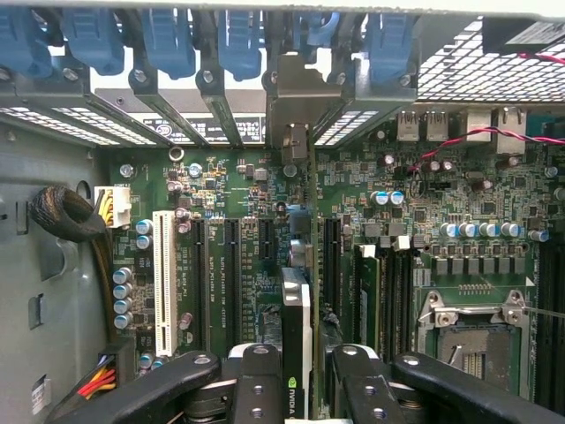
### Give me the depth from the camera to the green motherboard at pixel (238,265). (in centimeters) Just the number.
21.7

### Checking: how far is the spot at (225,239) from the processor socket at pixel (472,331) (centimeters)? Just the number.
17.1

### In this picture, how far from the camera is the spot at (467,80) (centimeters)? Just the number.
15.2

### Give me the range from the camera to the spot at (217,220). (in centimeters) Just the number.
21.5

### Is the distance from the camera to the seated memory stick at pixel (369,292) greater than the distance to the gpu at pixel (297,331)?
yes

